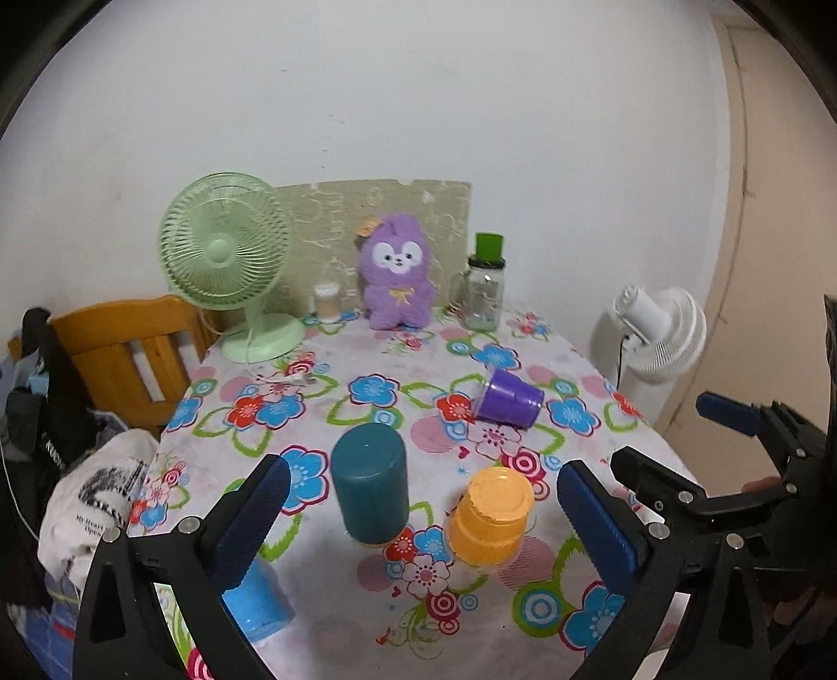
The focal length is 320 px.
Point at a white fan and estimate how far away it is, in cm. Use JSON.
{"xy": [667, 322], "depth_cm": 65.0}
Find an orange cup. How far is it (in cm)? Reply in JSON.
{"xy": [486, 527], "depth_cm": 21.1}
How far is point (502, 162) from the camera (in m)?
0.574
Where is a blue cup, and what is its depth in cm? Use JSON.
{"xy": [260, 608], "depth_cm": 16.1}
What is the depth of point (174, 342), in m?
0.592
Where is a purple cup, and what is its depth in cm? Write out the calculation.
Location: (507, 400)
Edges: (500, 423), (520, 378)
Size in the image = √((520 − 500)² + (423 − 378)²) = 49 px
True size ≈ 6.0 cm
Distance from the camera = focal length × true size / size in the image = 320 × 6.0 / 49 = 39.2 cm
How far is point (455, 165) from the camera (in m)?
0.563
